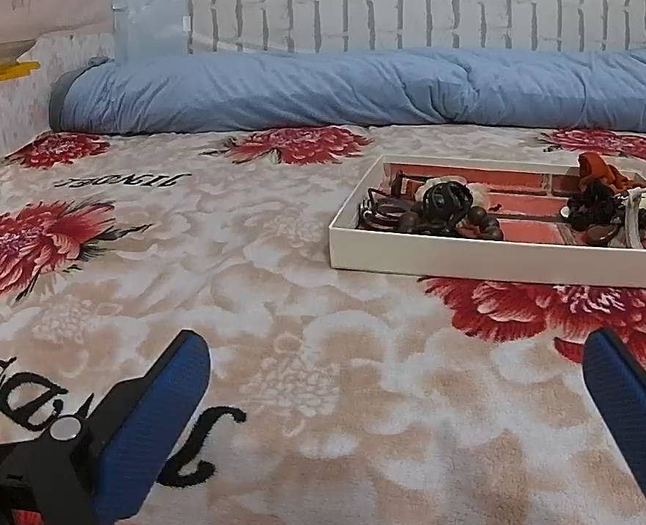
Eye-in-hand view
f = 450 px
The rolled blue quilt at (430, 92) sits 83.8 cm from the camera.
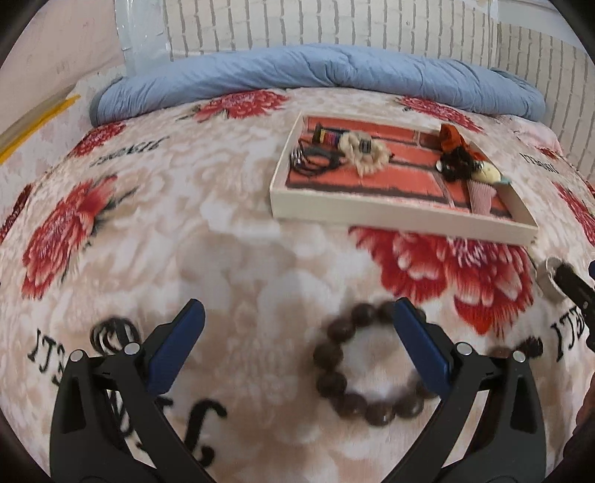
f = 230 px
The spot at (384, 88) sits 59.2 cm from the camera.
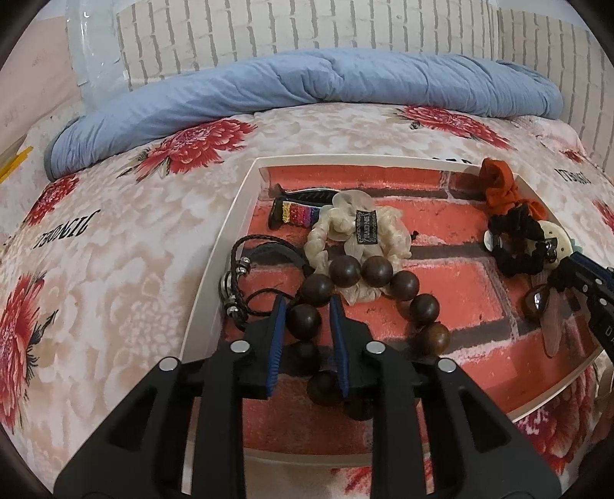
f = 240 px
The rainbow clip at (297, 213) sits 18.1 cm from the camera.
